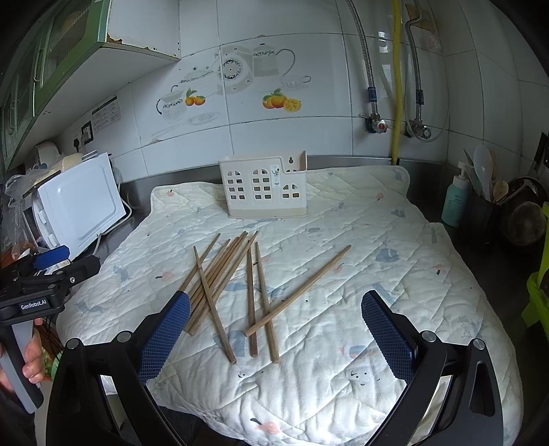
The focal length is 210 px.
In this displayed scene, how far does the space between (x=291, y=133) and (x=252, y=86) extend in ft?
0.56

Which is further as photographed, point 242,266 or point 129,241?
point 129,241

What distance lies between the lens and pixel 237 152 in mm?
561

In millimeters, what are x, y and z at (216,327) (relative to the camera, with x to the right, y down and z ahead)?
(-74, 121, 246)

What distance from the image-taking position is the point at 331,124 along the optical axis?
1.601 feet

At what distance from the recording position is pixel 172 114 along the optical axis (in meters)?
0.51

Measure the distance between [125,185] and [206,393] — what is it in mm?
760

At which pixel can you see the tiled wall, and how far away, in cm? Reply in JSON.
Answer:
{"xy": [291, 68], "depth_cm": 41.9}

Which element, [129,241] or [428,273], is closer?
[428,273]

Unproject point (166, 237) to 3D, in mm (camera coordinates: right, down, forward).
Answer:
(-254, 11, 457)

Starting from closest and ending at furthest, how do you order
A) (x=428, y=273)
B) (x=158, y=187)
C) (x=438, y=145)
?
(x=428, y=273) < (x=438, y=145) < (x=158, y=187)

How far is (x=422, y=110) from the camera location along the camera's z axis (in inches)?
15.72

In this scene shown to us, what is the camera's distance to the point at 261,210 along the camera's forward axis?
0.48 metres

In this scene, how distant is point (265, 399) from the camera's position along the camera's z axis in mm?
159

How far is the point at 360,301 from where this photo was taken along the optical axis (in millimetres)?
254

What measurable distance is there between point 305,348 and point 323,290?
9.5cm

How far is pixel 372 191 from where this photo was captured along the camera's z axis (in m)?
0.53

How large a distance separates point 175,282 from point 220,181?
34.6 centimetres
